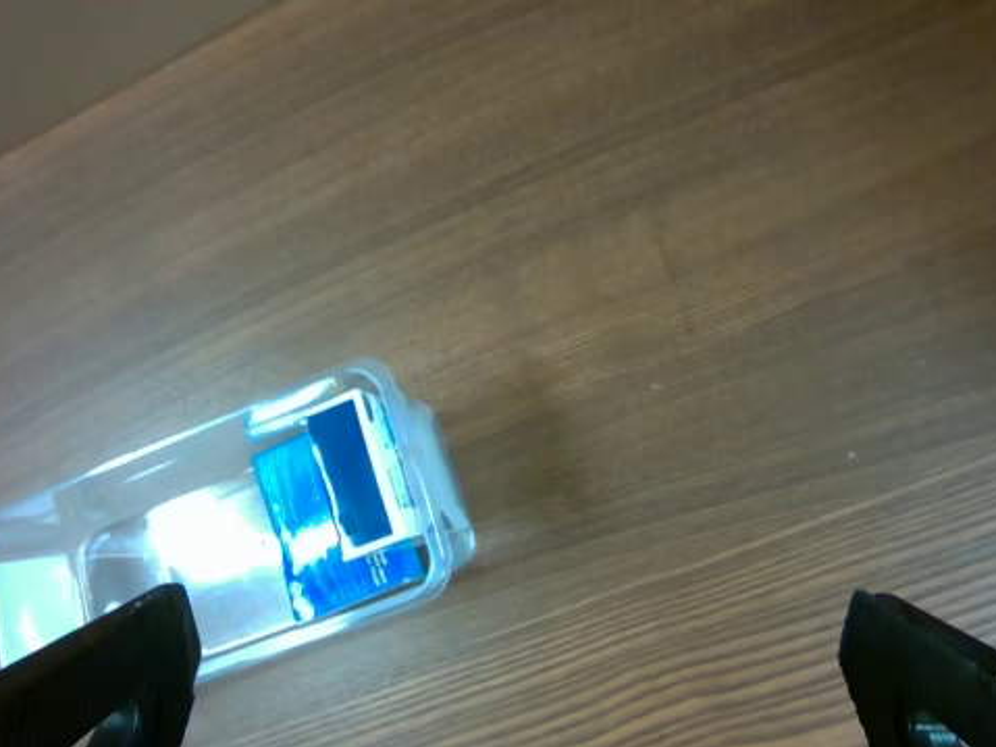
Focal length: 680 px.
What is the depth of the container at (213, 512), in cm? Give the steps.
Physical span ~ 16.6 cm
Opposite edges: (145, 448), (228, 671)
Apparent span = sqrt((228 - 145)**2 + (671 - 448)**2) = 238 px
Depth = focal length * physical span / apparent span = 680 * 16.6 / 238 = 47.4 cm
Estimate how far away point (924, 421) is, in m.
0.390
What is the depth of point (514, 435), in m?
0.438
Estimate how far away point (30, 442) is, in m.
0.516
